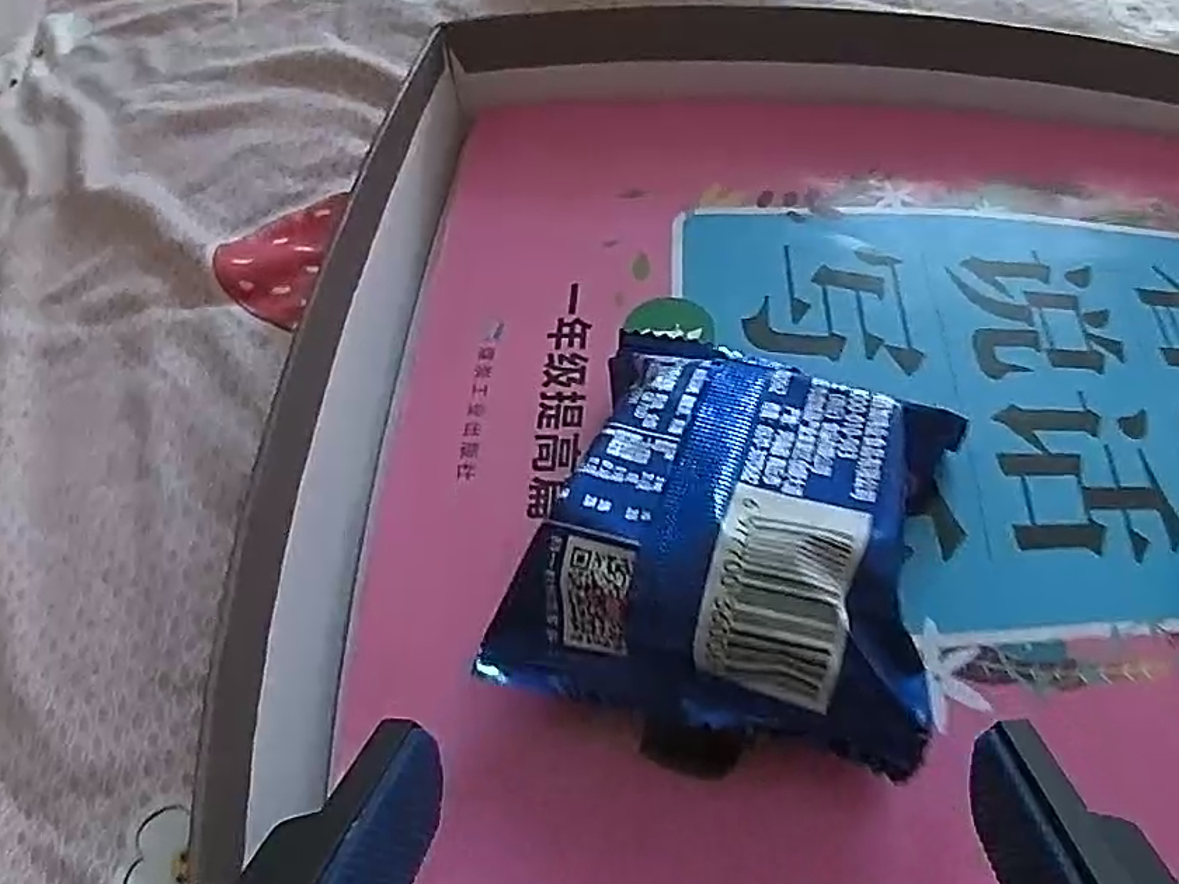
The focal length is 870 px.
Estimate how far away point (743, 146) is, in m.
0.220
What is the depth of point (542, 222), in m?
0.204
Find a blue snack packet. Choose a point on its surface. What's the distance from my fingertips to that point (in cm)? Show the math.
Where the fingertips would meet: at (713, 728), depth: about 13.1 cm
Blue snack packet: at (715, 563), depth: about 12.8 cm
Forward = object depth - fingertip depth = 12.8 - 13.1 = -0.3 cm
Right of the fingertips: about 0.0 cm
Down from the fingertips: about -2.6 cm
Distance = sqrt(forward^2 + right^2 + down^2) = sqrt((-0.3)^2 + 0.0^2 + (-2.6)^2) = 2.6 cm
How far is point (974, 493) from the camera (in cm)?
16.6
